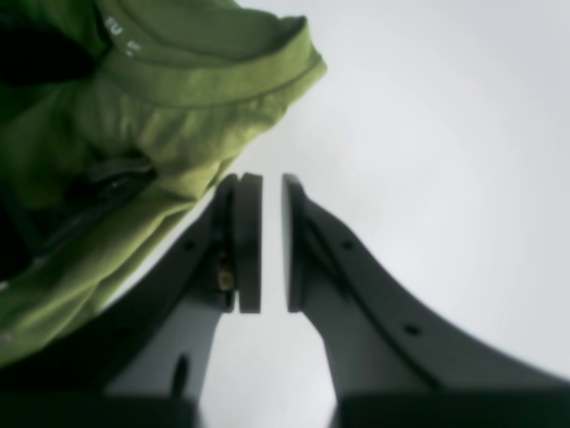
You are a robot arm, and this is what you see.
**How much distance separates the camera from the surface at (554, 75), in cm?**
29.8 cm

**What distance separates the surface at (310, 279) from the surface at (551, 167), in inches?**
11.7 in

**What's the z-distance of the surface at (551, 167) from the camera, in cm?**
28.5 cm

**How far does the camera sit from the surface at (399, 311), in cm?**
6.4 cm

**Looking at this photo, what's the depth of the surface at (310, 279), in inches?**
3.6 in

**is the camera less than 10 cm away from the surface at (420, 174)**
No

